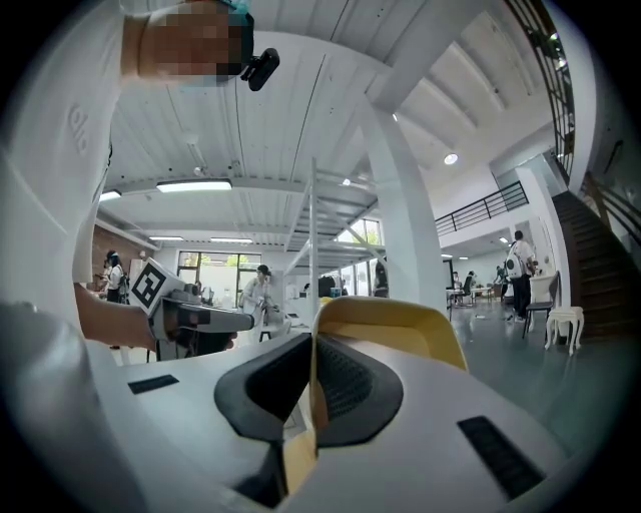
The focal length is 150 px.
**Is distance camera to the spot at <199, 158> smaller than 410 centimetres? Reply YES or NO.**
YES

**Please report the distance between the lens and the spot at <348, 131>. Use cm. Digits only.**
135.2

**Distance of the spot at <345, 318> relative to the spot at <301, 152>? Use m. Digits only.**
2.211

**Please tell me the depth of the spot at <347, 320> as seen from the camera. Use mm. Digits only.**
142

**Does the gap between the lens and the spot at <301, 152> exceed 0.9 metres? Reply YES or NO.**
YES

